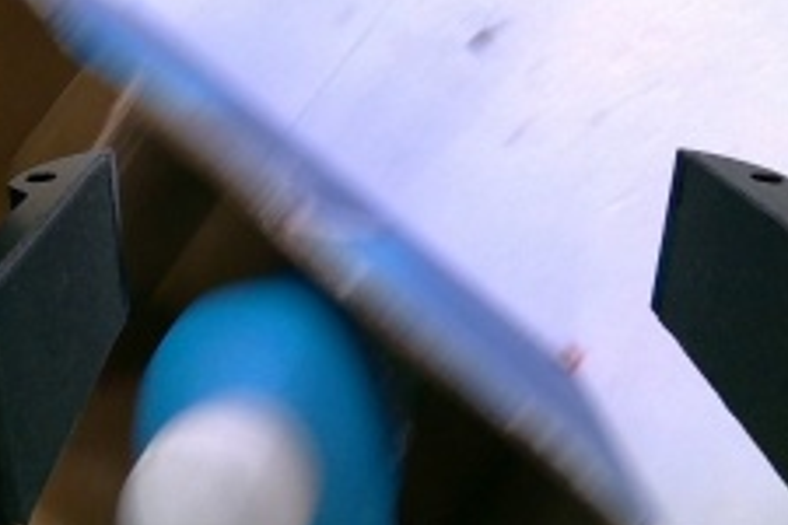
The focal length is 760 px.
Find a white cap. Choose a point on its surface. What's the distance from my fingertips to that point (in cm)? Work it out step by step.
Where the fingertips would meet: at (390, 232), depth ≈ 11.4 cm
White cap: at (218, 495), depth ≈ 13.6 cm
Forward = object depth - fingertip depth = 13.6 - 11.4 = 2.2 cm
Right of the fingertips ≈ -2.9 cm
Down from the fingertips ≈ 4.9 cm
Straight-line distance = √(forward² + right² + down²) = √(2.2² + (-2.9)² + 4.9²) = 6.1 cm
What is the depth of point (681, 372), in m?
0.304
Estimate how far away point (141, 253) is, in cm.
33.7
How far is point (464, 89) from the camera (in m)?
0.318
